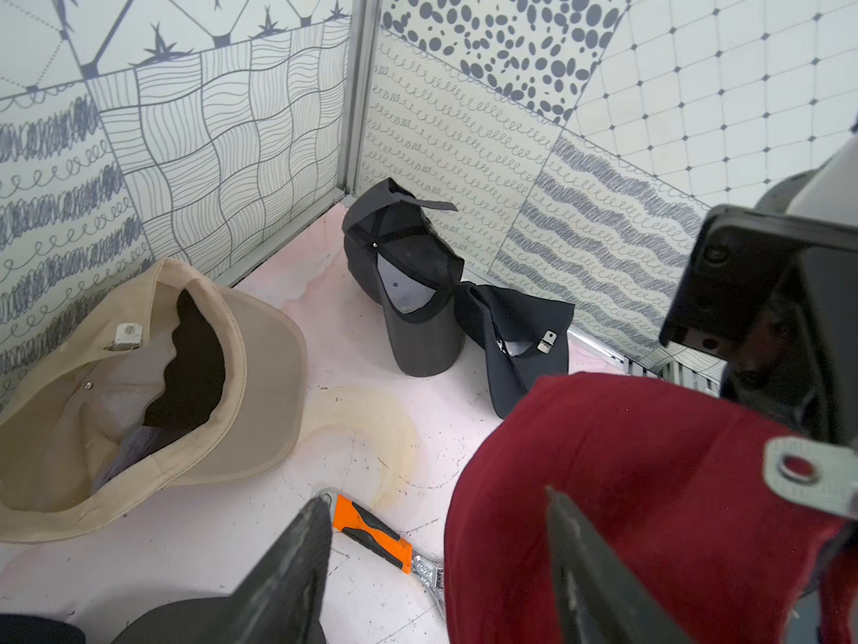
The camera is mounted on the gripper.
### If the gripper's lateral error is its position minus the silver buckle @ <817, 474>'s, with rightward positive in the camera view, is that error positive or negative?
negative

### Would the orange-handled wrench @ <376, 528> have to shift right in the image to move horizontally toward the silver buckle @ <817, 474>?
yes

